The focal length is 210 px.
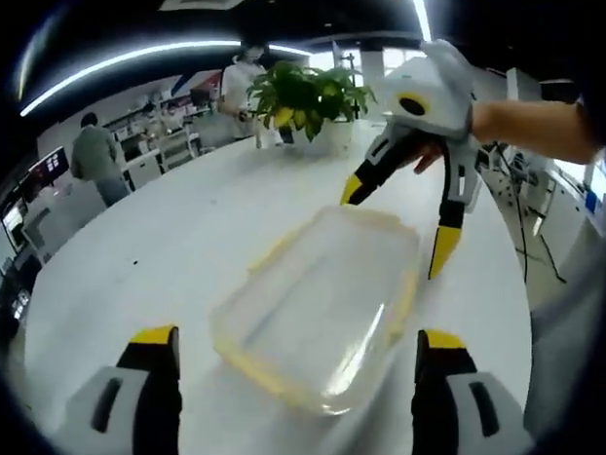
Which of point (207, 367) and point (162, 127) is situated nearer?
point (207, 367)

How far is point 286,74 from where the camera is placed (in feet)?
1.501

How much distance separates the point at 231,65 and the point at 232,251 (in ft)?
4.881

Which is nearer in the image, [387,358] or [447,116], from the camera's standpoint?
[447,116]

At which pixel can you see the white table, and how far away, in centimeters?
(167, 257), 27.8 centimeters

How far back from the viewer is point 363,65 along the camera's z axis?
13.078 feet

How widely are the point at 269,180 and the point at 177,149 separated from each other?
2.636 metres

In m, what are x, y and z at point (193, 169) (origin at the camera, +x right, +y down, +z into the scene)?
(-0.437, -0.239, 0.718)

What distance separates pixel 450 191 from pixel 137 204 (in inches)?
30.10

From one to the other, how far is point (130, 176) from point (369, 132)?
266.1cm

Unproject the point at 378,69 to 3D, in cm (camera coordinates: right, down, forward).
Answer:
(194.8, -406.6, 383.9)

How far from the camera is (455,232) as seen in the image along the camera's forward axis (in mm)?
134

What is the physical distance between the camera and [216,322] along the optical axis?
183mm

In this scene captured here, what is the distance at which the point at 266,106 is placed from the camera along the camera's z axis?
1.762ft

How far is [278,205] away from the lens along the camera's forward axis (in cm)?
37.7

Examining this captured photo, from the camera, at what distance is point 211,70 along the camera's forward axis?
4368mm

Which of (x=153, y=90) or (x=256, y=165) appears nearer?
(x=256, y=165)

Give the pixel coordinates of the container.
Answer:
(319, 306)

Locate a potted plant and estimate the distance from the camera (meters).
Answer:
[308,97], 0.470 meters

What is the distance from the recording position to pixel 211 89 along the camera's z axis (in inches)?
129.42
